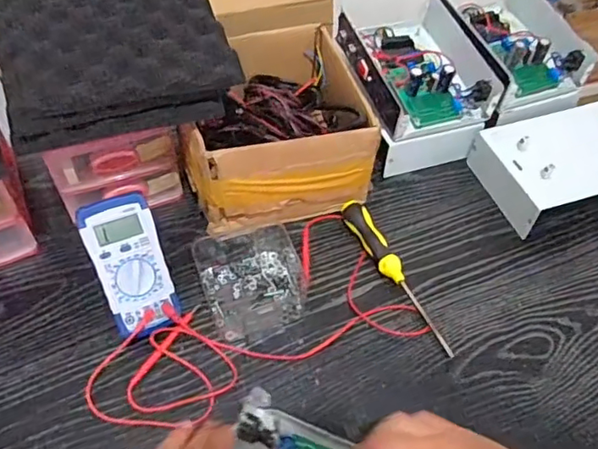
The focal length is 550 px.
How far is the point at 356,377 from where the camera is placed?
556mm

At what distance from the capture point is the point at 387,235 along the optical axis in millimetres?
664

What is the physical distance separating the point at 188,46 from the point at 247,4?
338 mm

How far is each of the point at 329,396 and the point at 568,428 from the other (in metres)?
0.237

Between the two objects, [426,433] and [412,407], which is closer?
[426,433]

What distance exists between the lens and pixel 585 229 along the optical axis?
68.8 cm

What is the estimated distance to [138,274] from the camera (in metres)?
0.555

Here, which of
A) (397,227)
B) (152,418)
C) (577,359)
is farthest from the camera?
(397,227)

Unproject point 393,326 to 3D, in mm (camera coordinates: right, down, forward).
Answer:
(103, 111, 592)

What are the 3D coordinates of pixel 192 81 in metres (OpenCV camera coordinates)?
(-0.102, -0.137, 0.533)

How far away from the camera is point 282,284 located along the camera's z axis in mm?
614

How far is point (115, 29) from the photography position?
55.7cm

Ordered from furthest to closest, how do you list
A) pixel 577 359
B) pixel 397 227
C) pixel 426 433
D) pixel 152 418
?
pixel 397 227 > pixel 577 359 > pixel 152 418 > pixel 426 433

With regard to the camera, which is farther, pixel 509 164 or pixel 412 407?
pixel 509 164

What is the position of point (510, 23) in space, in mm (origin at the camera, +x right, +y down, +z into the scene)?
(327, -311, 830)

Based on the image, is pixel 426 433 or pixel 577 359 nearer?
pixel 426 433

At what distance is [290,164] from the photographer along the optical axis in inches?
23.36

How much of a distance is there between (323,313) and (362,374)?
0.258 ft

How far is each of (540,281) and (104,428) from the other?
0.496 metres

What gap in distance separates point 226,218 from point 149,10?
0.780 feet

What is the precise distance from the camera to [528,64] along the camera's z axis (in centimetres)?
76.1

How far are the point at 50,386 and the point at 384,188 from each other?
0.445 metres

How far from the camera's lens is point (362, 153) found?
0.614 meters
